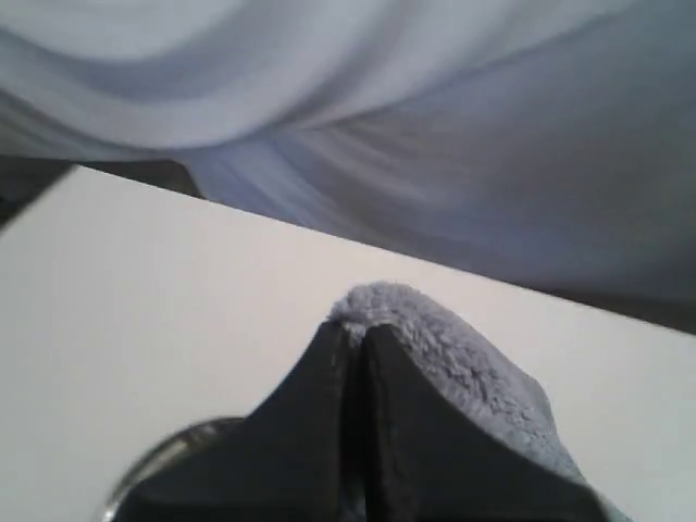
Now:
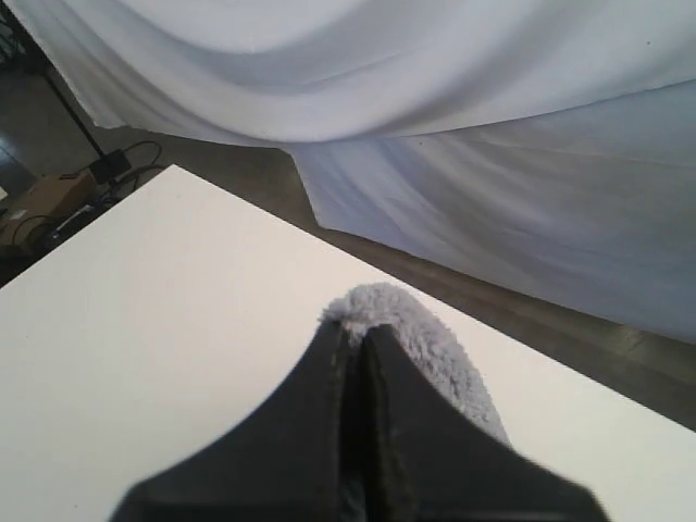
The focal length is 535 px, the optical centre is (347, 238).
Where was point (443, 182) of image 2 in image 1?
[332, 172]
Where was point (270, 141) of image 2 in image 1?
[163, 152]
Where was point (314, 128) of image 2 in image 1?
[208, 134]
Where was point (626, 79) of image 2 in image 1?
[466, 66]
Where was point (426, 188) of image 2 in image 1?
[318, 180]
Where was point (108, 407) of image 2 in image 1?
[61, 367]
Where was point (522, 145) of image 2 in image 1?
[395, 129]
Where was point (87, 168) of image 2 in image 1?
out of view
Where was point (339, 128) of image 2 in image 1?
[233, 131]
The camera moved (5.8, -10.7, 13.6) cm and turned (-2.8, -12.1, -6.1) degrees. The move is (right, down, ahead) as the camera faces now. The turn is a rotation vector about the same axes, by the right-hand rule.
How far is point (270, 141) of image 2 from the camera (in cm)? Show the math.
Match in image 1: (163, 152)
Lens distortion: small
Corrected for the turn = (163, 152) rotated by (2.8, 12.1, 6.1) degrees = (292, 117)
Shift in y = 117 - 141 = -24 px
Pixels from centre = 117 - 238 = -121 px
Depth = (focal length · move down - pixels from centre · move ahead) / shift = (535 · (-10.7) - (-121) · 13.6) / (-24) = (-5724.5 - (-1645.6)) / (-24) = -4078.9 / (-24) = 170.0 cm
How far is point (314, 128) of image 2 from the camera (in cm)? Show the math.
Match in image 1: (208, 134)
Lens distortion: small
Corrected for the turn = (208, 134) rotated by (2.8, 12.1, 6.1) degrees = (336, 102)
Shift in y = 102 - 128 = -26 px
Pixels from centre = 102 - 238 = -136 px
Depth = (focal length · move down - pixels from centre · move ahead) / shift = (535 · (-10.7) - (-136) · 13.6) / (-26) = (-5724.5 - (-1849.6)) / (-26) = -3874.9 / (-26) = 149.0 cm
